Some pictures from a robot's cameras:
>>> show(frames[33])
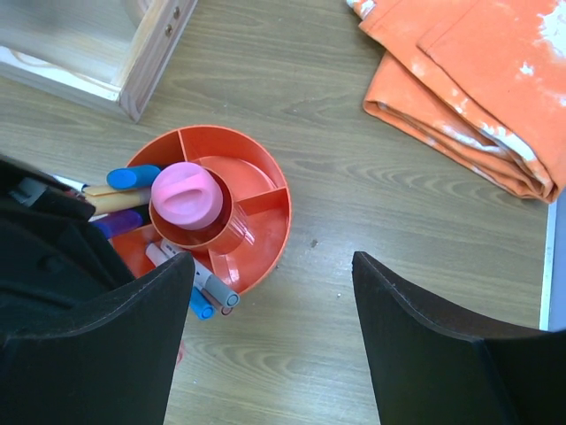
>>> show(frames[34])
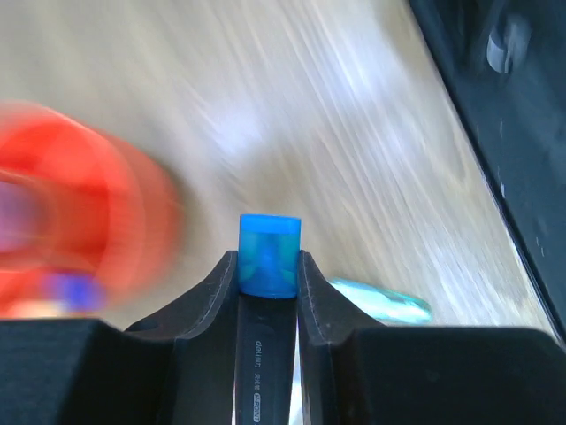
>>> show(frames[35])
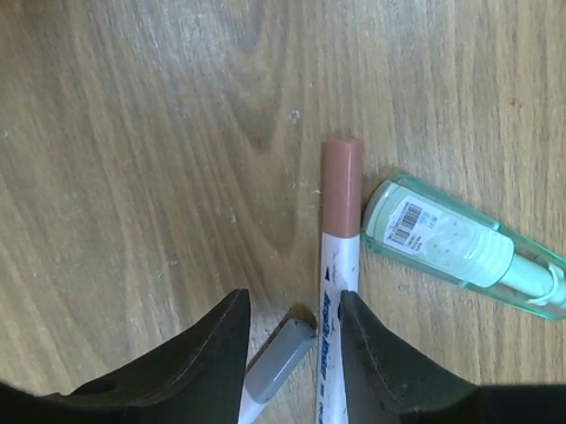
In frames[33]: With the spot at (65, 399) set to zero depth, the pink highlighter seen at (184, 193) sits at 15.2cm.
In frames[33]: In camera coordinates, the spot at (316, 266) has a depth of 36.8cm.
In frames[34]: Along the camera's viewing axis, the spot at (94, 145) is 25.1cm out.
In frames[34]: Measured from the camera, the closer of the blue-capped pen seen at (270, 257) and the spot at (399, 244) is the blue-capped pen seen at (270, 257).
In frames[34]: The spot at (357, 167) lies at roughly 30.7cm from the camera.
